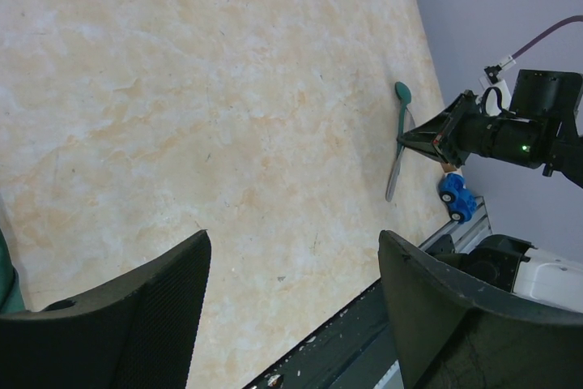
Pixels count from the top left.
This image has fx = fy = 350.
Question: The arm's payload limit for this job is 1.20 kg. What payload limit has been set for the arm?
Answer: The payload limit is 1.20 kg.

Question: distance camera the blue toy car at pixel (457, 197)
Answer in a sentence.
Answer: The range from the camera to the blue toy car at pixel (457, 197) is 66.9 centimeters.

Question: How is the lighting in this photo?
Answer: Fairly even, slightly dim

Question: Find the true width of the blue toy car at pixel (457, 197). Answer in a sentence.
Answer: To fit around the blue toy car at pixel (457, 197), the fingers should spread 5.5 centimeters.

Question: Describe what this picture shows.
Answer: A wrist camera looks past two dark gripper fingers at a mostly bare, cream marbled surface, with another robot arm, a green-ended utensil and a blue toy at the right.

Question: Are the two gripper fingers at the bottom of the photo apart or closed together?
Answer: The two fingers are apart, with a wide gap between them.

